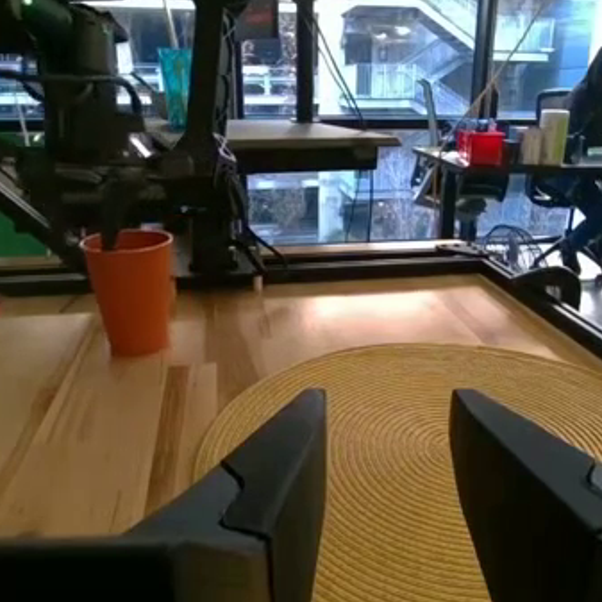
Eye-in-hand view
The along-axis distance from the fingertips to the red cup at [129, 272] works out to 39 centimetres.
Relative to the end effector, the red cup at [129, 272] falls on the left.
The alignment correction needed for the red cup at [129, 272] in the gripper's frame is 20 centimetres to the left and 9 centimetres down.
